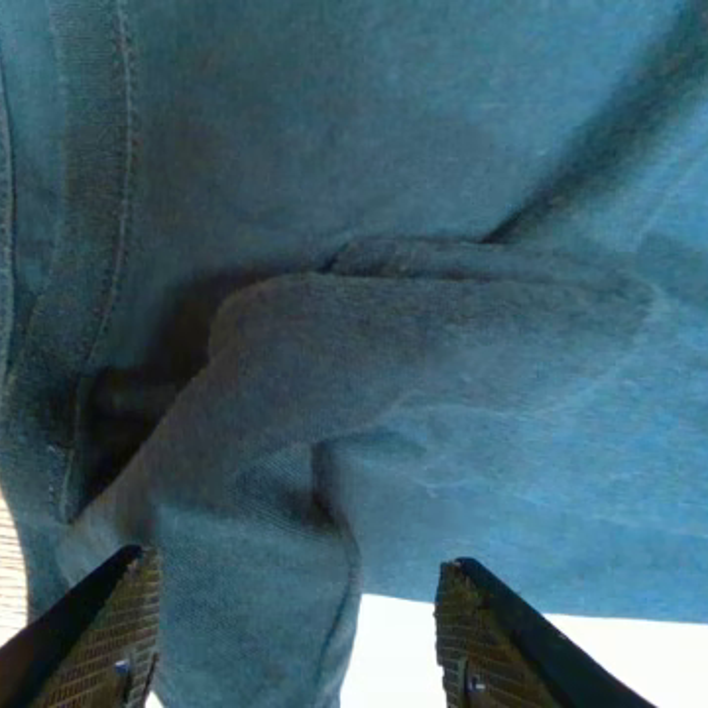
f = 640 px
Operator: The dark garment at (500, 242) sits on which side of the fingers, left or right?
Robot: Right
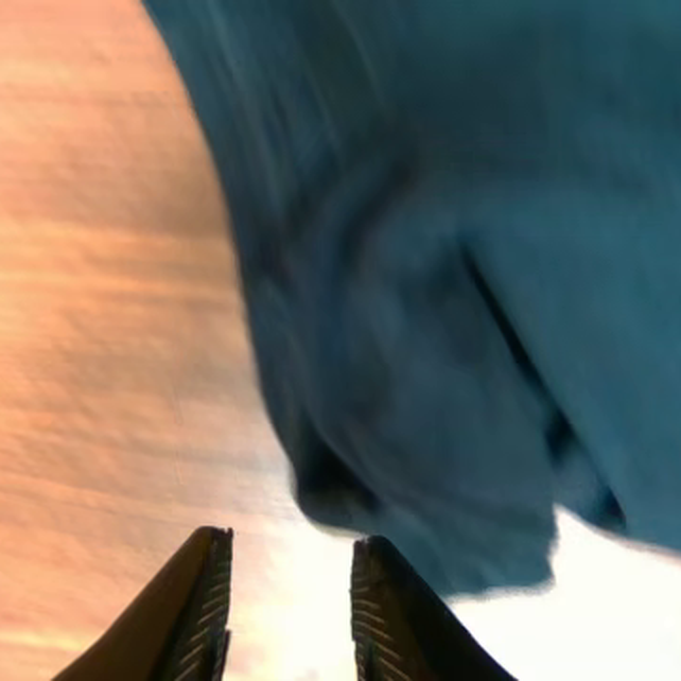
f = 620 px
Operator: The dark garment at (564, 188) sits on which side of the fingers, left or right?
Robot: Right
